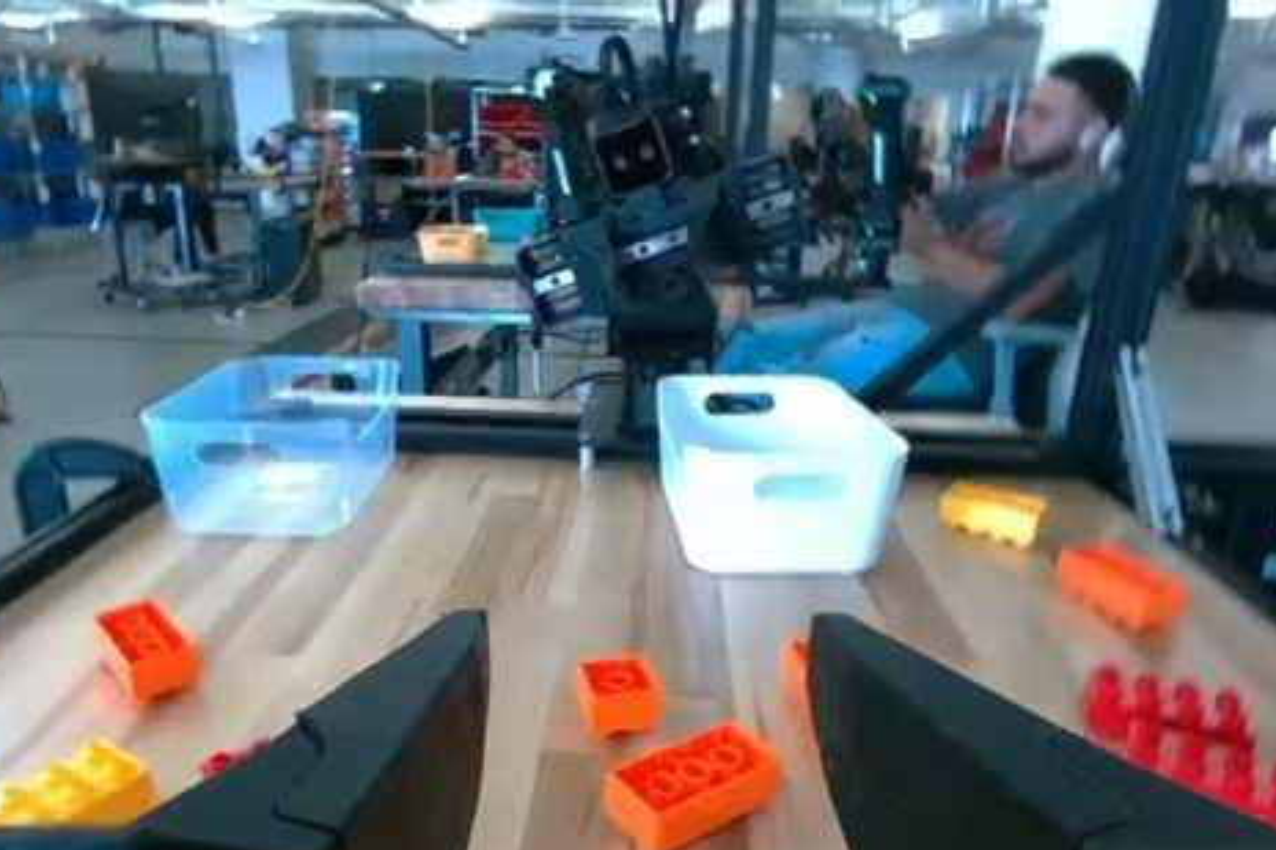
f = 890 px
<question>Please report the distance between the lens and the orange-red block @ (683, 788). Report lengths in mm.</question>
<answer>348</answer>
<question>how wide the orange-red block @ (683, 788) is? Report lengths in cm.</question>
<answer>3.6</answer>
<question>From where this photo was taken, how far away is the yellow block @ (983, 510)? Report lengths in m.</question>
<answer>0.632</answer>
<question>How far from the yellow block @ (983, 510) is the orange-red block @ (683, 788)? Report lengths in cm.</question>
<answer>39.0</answer>
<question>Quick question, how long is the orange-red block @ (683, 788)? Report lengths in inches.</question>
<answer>2.7</answer>
